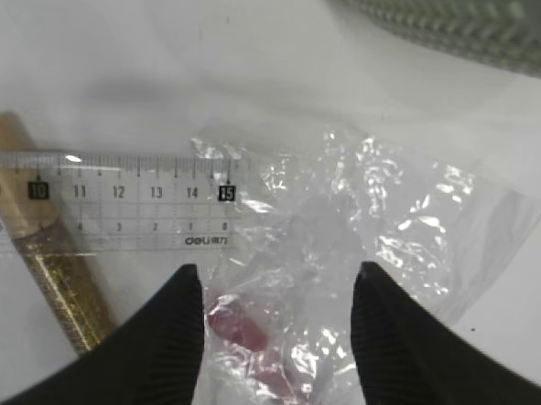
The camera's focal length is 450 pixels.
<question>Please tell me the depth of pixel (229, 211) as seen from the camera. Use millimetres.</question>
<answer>134 millimetres</answer>
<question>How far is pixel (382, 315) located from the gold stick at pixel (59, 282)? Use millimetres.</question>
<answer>94 millimetres</answer>
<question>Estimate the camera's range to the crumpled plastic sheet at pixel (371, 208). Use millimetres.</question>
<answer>180 millimetres</answer>
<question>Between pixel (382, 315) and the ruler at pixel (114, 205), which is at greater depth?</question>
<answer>the ruler at pixel (114, 205)</answer>
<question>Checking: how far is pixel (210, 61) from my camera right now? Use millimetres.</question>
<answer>139 millimetres</answer>
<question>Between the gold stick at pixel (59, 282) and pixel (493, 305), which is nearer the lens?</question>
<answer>the gold stick at pixel (59, 282)</answer>
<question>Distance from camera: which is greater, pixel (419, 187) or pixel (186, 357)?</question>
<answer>pixel (419, 187)</answer>
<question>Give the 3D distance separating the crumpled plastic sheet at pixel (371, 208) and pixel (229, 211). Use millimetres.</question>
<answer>70 millimetres</answer>
